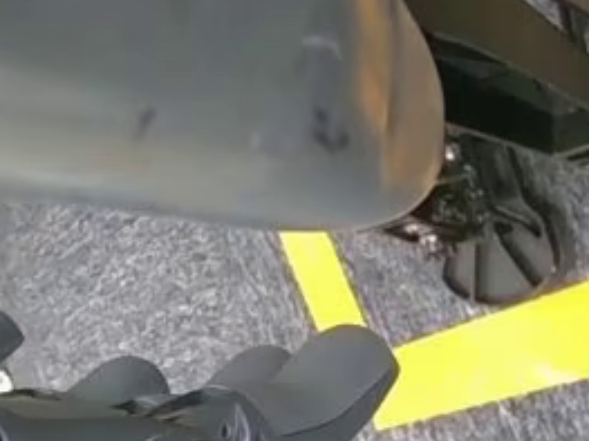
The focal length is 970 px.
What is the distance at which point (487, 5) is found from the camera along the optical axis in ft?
1.62

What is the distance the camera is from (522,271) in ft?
2.51

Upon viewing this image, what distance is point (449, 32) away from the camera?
0.47m

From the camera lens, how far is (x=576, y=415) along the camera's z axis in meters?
0.78

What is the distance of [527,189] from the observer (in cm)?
75.6

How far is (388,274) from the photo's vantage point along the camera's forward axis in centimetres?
89.2

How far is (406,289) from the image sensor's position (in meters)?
0.88

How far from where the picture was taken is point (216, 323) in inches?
43.87
